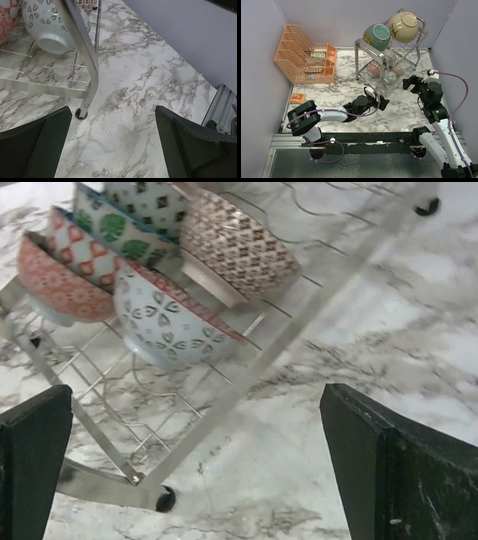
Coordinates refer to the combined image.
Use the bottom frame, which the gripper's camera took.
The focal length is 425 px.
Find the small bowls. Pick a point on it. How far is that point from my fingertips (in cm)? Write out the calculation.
Where the fingertips would meet: pixel (196, 391), depth ~ 14.9 cm
Small bowls: pixel (160, 310), depth ~ 30.1 cm
Ahead = object depth - fingertip depth = 30.1 - 14.9 = 15.2 cm
Right of the fingertips ~ -3.2 cm
Down from the fingertips ~ -3.8 cm
Straight-line distance = sqrt(ahead**2 + right**2 + down**2) = sqrt(15.2**2 + (-3.2)**2 + (-3.8)**2) = 16.0 cm
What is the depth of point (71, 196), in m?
0.609
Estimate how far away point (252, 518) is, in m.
0.350
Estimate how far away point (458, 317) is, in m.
0.365
